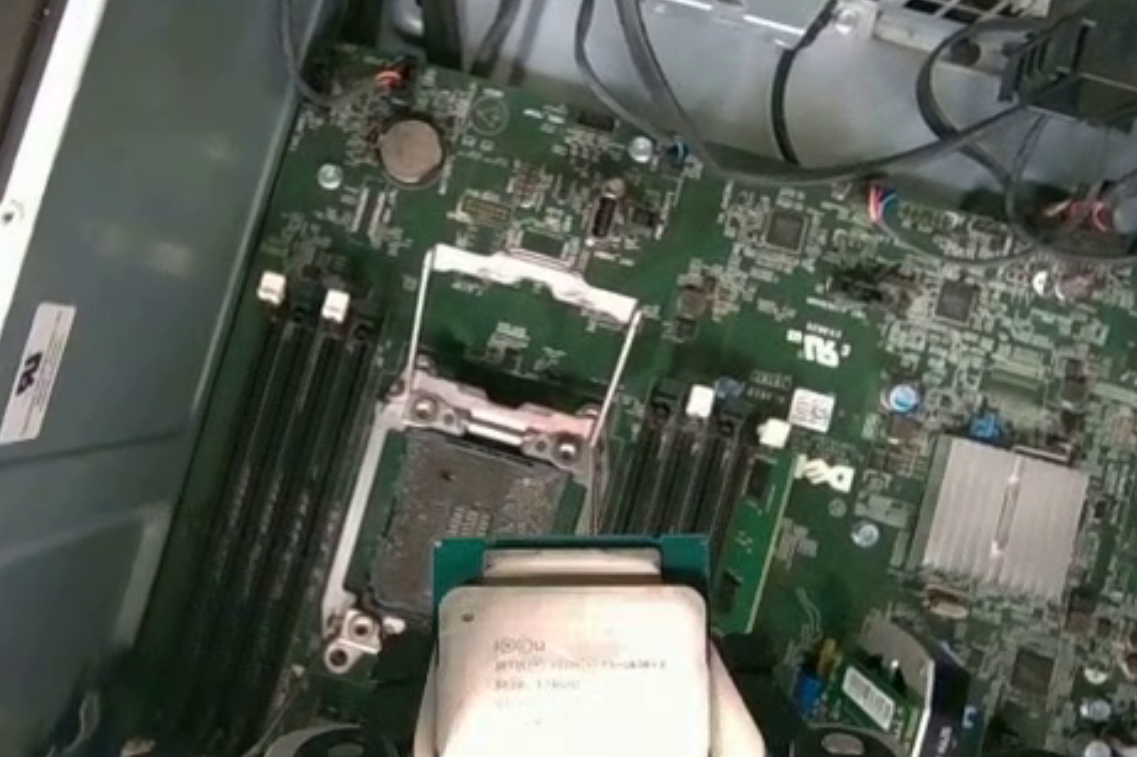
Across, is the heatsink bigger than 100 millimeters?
No
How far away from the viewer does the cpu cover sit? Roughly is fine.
315 millimeters
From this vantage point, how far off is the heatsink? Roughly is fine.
299 millimeters
